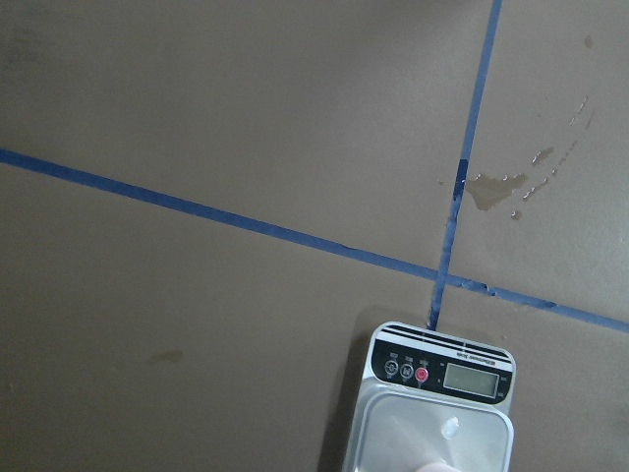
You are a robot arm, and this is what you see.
Query: between the spot at (565, 333) and the spot at (282, 330) which is further from camera
Result: the spot at (565, 333)
Query: which is deeper the spot at (36, 333) or the spot at (386, 84)
Result: the spot at (386, 84)
Query: Can you tell how far the spot at (557, 141) is from the camera in cm? No need to be exact.
Result: 47 centimeters
